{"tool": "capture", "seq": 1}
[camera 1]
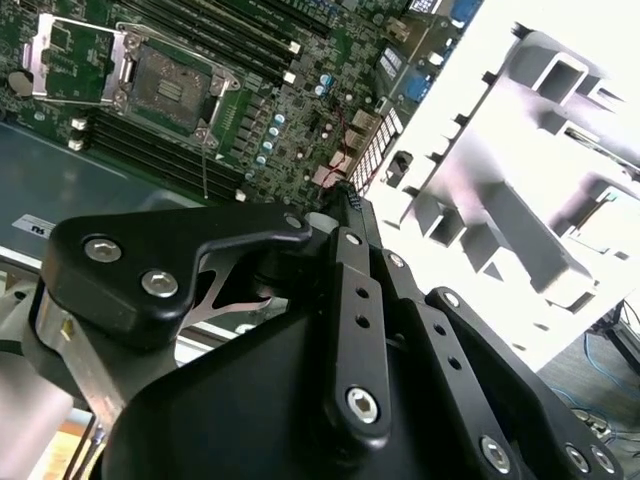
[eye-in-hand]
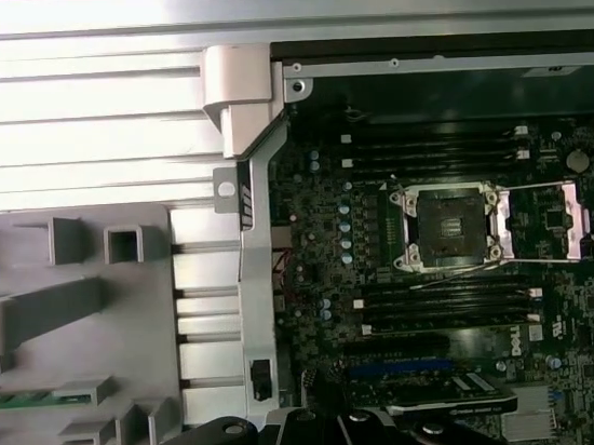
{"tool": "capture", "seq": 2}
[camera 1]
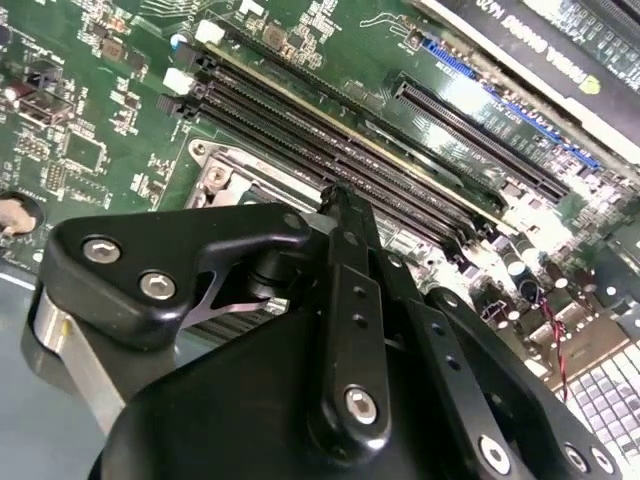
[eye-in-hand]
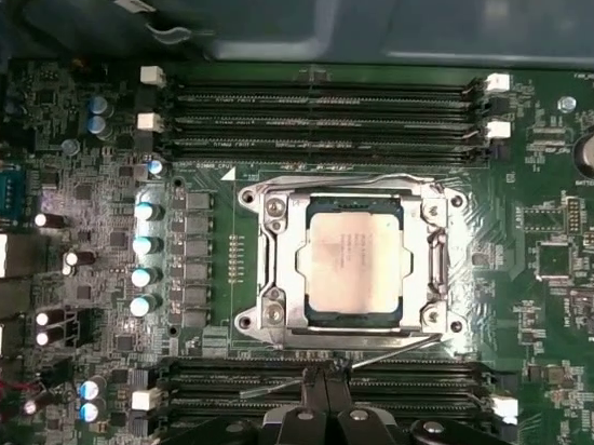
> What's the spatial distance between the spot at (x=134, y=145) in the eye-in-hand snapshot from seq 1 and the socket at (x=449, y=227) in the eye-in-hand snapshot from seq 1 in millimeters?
Around 285 mm.
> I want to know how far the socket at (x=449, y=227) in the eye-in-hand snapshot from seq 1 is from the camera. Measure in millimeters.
Around 363 mm.
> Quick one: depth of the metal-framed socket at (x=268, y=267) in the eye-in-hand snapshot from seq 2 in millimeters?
Around 189 mm.
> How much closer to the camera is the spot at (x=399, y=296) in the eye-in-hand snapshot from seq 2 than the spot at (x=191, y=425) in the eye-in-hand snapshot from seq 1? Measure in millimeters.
190 mm.
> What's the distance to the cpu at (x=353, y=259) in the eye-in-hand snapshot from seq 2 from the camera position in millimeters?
Around 186 mm.
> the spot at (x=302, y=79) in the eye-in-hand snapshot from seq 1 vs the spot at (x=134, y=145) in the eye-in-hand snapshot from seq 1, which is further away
The spot at (x=134, y=145) in the eye-in-hand snapshot from seq 1.
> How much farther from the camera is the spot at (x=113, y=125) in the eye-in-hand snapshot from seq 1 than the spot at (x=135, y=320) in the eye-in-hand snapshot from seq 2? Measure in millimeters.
190 mm.
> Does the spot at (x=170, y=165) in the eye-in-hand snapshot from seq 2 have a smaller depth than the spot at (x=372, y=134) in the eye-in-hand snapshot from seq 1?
Yes.
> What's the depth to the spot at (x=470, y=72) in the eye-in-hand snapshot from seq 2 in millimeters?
Around 197 mm.
